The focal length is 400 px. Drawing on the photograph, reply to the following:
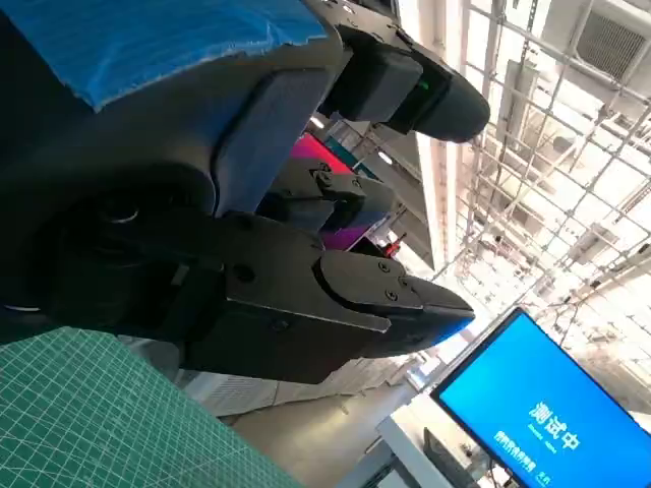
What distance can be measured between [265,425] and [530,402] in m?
1.300

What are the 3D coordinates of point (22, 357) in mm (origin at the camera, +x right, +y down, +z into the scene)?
(-220, 81, 288)

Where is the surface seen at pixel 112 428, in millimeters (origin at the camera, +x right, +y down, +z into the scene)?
(-164, 141, 306)

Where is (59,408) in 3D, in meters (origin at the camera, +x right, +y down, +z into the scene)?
(-0.188, 0.115, 0.280)

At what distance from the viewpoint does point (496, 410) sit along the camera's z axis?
1.030m

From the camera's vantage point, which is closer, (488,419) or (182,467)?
(182,467)

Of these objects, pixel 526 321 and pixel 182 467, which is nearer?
pixel 182 467

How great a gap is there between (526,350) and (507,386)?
10.9 cm

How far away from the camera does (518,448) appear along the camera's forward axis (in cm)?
101.4

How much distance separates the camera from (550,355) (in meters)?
1.039

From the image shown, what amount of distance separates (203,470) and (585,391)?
1.047 m

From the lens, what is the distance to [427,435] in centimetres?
102.7

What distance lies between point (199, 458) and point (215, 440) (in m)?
0.040

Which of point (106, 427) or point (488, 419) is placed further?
point (488, 419)

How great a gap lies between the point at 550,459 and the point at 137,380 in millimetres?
1066

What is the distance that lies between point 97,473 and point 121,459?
0.026 m

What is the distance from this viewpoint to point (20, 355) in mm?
288

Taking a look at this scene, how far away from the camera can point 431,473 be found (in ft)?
2.978

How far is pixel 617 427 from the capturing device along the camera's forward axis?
100.8cm

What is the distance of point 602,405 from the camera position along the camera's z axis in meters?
1.018

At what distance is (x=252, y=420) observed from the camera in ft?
6.118
